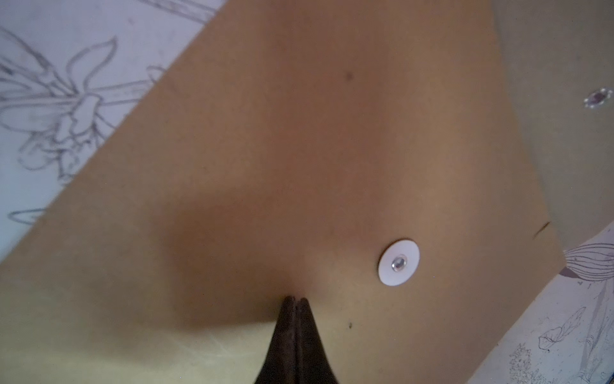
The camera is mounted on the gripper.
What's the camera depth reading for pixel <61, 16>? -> 53 mm
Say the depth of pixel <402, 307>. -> 121 mm
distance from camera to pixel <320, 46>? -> 72 mm
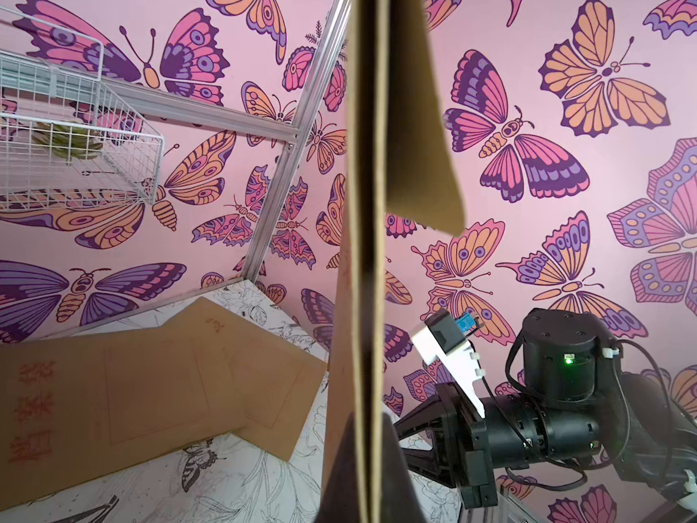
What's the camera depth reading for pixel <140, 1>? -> 433 mm
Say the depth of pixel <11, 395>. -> 476 mm
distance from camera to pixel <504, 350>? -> 631 mm
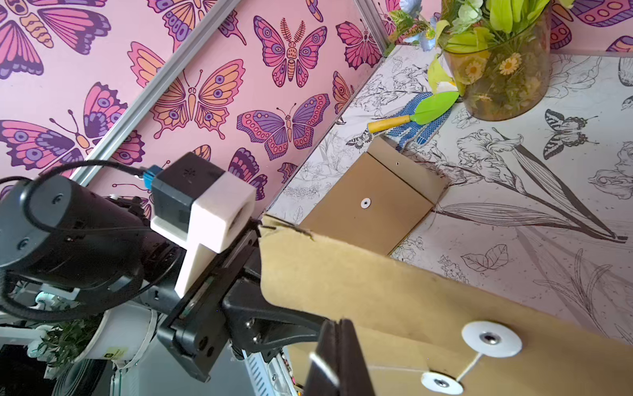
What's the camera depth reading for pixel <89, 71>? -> 579 mm
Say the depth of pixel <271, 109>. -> 788 mm
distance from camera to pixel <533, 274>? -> 356 mm
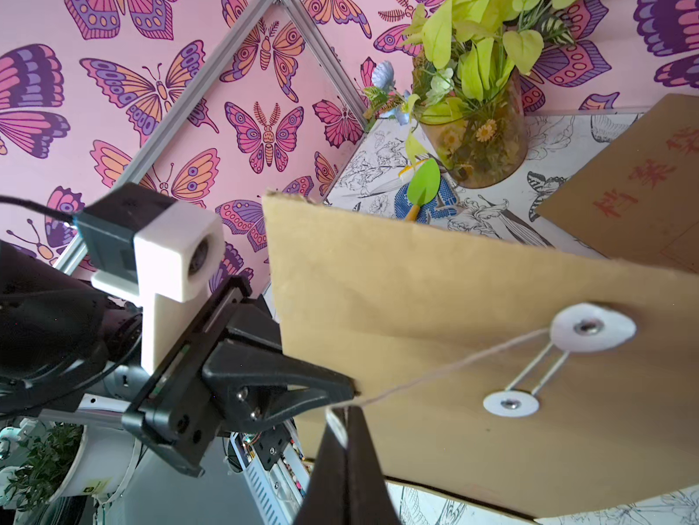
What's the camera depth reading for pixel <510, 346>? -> 118 mm
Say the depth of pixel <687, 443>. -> 130 mm
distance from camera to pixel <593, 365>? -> 113 mm
